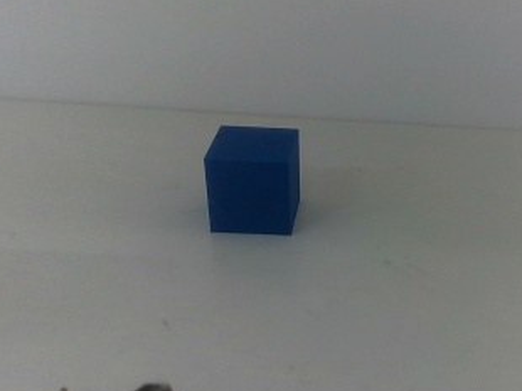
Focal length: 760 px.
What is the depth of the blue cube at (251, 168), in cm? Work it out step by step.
True size ≈ 6.8 cm
Endpoints: (251, 127), (251, 233)
Size in pixels = 233 − 127 = 106 px
Depth = focal length × true size / size in pixels = 760 × 6.8 / 106 = 48.8 cm
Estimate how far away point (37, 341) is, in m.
0.375
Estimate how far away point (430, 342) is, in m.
0.385
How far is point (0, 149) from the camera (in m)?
0.572
